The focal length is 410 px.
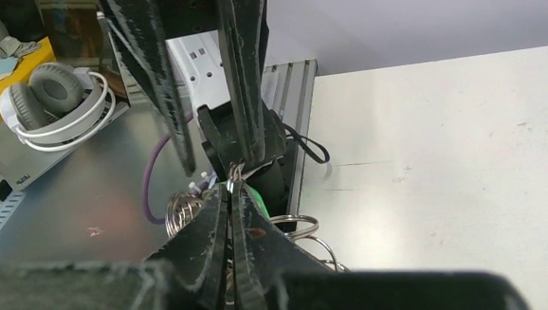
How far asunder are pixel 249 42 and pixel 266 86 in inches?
21.93

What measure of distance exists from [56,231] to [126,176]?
0.124 meters

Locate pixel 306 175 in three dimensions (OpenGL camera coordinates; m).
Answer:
(0.039, -0.026, -0.520)

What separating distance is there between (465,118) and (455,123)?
0.016 metres

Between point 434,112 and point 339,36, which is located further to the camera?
point 339,36

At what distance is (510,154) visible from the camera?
472mm

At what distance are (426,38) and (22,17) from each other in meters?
2.641

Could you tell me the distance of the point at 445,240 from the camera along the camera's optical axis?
16.26 inches

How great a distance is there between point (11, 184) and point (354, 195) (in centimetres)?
55.5

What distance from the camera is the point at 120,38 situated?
143 millimetres

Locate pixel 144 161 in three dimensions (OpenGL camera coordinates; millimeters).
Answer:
(-202, -10, -622)

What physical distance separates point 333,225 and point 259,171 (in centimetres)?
10.1

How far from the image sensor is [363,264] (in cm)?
41.3

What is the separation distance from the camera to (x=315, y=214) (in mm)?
472

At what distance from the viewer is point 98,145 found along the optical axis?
68.8cm

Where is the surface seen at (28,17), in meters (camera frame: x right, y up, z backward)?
(-1.580, 0.886, -2.461)

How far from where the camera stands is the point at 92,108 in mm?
667

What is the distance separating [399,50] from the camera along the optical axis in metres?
0.730

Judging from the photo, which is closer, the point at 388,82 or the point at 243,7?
the point at 243,7

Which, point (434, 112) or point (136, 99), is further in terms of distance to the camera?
point (136, 99)

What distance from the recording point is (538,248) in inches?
15.19

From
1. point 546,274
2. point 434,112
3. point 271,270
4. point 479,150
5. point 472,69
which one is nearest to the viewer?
point 271,270

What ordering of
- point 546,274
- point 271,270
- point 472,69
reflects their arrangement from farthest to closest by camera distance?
1. point 472,69
2. point 546,274
3. point 271,270
